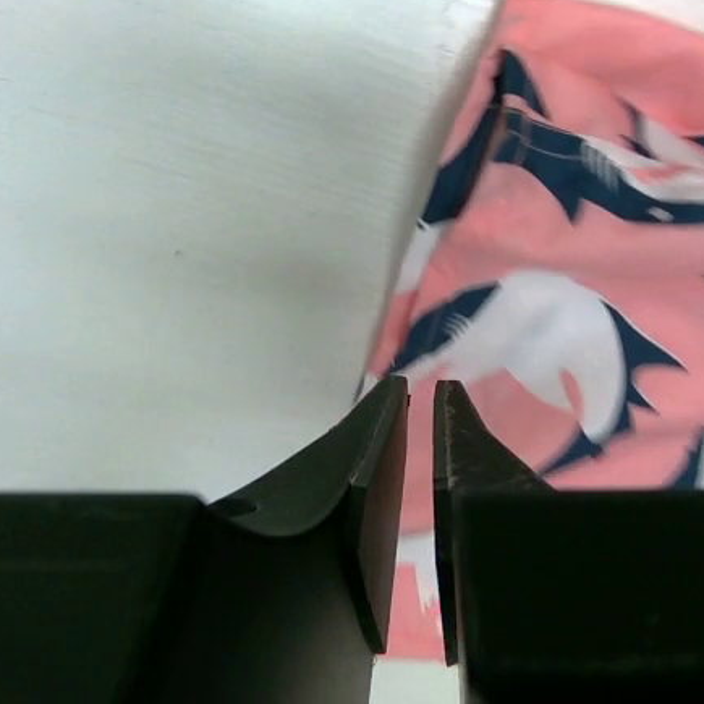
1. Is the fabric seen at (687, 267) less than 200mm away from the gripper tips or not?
yes
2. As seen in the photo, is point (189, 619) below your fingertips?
yes
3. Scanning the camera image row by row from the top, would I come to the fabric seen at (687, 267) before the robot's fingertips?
yes
